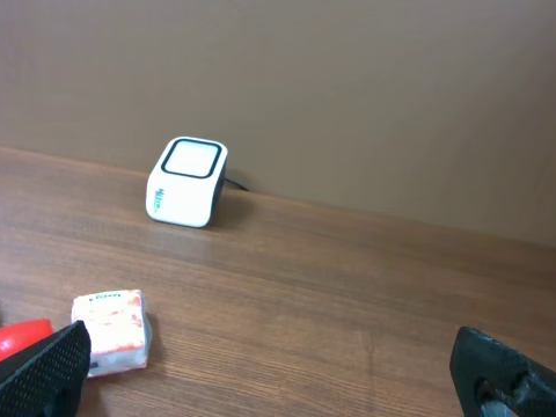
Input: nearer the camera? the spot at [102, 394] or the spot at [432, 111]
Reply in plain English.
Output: Weighing the spot at [102, 394] against the spot at [432, 111] for camera distance, the nearer is the spot at [102, 394].
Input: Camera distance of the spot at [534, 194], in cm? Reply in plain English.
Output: From the viewpoint of this photo, the spot at [534, 194] is 59.4 cm away.
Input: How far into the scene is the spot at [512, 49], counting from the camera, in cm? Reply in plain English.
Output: The spot at [512, 49] sits 51.3 cm from the camera.
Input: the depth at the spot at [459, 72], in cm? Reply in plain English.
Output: The scene depth at the spot at [459, 72] is 53.3 cm.
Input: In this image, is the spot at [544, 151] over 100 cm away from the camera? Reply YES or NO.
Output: NO
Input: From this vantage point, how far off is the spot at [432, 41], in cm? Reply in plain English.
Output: The spot at [432, 41] lies at roughly 52.0 cm from the camera.
